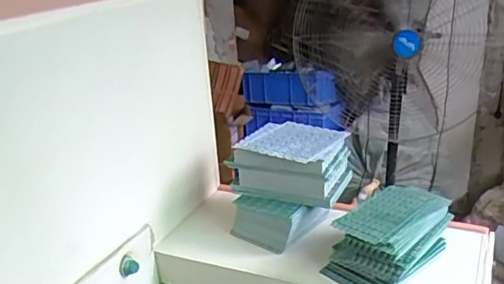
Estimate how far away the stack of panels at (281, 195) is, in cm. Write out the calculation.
Opposite edges: (282, 123), (281, 253)
Real size ≈ 17.6 cm
Size in pixels = √((282 − 281)² + (253 − 123)²) = 130 px
Focal length ≈ 530 px
Distance = focal length × real size / size in pixels = 530 × 17.6 / 130 = 71.8 cm
